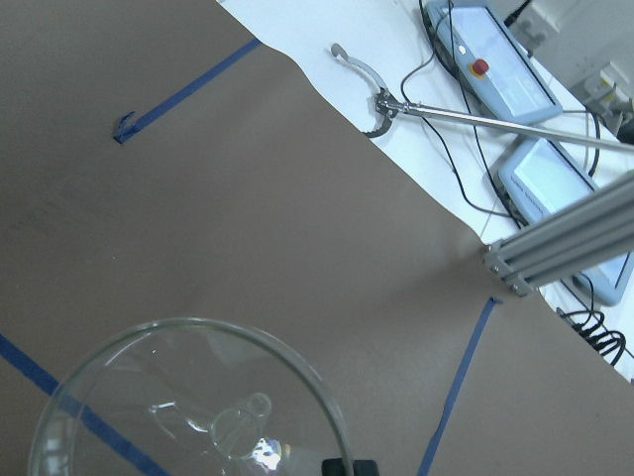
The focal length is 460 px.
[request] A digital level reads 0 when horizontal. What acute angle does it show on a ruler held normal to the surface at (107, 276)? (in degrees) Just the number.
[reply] 90
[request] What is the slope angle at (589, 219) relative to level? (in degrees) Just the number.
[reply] 89
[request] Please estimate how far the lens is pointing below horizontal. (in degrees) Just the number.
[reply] 54
